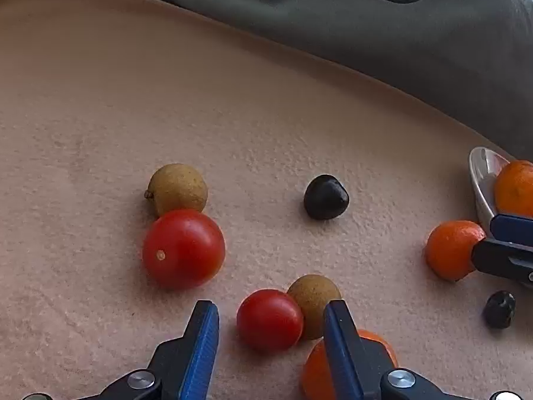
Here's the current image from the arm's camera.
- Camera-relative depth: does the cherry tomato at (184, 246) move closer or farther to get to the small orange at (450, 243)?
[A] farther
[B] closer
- A
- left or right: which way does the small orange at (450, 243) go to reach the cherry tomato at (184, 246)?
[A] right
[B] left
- B
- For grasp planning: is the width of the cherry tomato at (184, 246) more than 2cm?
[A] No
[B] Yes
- B
